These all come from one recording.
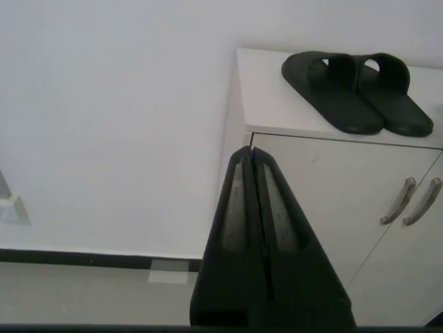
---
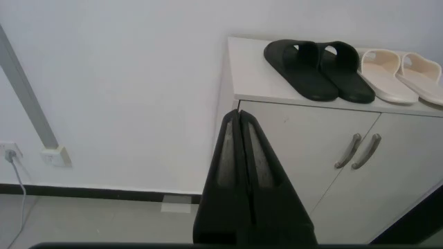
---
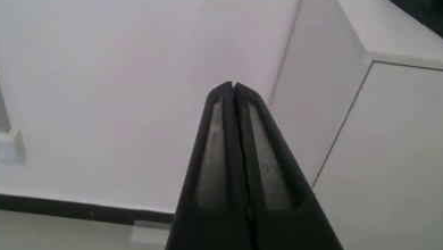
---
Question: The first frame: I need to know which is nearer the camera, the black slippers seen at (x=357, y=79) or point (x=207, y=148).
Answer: The black slippers seen at (x=357, y=79)

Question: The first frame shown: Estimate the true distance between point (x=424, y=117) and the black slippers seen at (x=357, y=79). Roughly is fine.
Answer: 8 cm

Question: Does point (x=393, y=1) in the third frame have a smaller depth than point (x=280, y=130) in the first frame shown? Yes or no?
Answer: No

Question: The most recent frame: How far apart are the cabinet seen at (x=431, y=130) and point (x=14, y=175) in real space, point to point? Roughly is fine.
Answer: 72 cm

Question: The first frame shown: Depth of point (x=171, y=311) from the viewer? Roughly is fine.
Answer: 76 cm

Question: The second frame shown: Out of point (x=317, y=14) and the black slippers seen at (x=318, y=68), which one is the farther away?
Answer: Point (x=317, y=14)

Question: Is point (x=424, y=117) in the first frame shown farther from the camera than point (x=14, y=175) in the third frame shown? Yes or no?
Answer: No

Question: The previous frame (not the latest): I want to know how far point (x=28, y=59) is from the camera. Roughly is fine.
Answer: 49 cm

